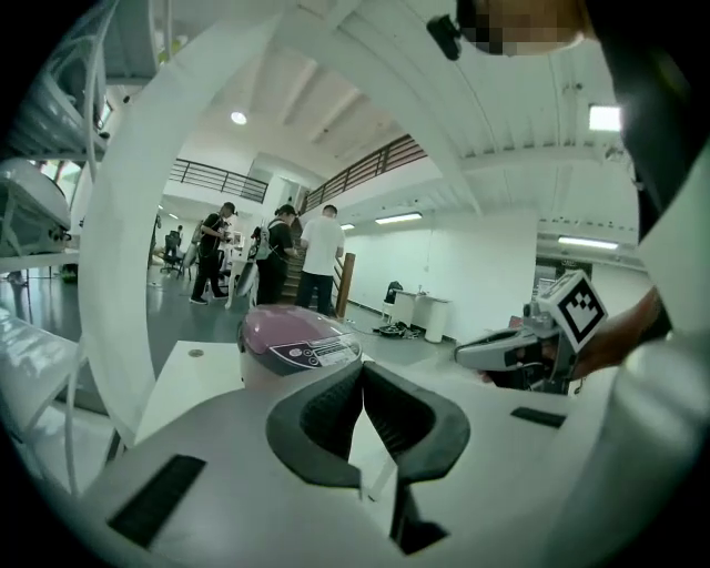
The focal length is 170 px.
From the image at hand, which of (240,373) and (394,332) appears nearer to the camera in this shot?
(240,373)

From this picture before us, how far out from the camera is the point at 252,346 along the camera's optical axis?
28.5 centimetres

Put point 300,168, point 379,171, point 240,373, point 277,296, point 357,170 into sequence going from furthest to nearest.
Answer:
point 300,168 > point 357,170 > point 379,171 > point 277,296 > point 240,373

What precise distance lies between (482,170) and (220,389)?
2.742 m

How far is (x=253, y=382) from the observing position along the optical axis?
28.3 cm

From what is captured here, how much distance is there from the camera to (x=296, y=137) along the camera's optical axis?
5315 mm

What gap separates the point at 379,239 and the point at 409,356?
324.1 cm

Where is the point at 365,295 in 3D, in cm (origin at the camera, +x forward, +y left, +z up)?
(456.3, -18.2, -38.7)

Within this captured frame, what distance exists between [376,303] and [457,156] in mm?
3444

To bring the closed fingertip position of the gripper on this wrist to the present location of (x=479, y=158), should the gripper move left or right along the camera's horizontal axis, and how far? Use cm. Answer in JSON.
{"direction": "right", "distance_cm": 145.8}

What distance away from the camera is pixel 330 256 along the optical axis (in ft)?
6.053

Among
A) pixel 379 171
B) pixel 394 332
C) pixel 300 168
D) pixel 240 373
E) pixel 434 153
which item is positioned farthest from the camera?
pixel 300 168

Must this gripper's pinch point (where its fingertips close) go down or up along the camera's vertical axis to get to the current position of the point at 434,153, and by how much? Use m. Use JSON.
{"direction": "up", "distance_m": 1.477}

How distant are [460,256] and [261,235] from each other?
3.170m

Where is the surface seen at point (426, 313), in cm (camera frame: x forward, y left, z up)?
(311.3, -132.6, -62.5)

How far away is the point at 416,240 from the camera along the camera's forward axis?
3.569 meters

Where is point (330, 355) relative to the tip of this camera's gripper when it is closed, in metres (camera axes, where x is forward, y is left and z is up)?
(0.189, 0.063, -0.087)

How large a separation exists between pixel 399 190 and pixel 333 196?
2266mm

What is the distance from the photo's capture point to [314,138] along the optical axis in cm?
538.1

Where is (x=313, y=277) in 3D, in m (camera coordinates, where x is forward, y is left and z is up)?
(1.860, 0.519, 0.043)

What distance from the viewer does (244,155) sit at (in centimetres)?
456.0

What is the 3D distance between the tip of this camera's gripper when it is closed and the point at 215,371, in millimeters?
586

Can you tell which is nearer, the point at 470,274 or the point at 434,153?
the point at 434,153

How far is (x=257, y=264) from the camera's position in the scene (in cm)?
180.7

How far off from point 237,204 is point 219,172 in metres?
1.449

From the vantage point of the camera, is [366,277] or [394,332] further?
[366,277]

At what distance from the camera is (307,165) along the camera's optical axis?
5957mm
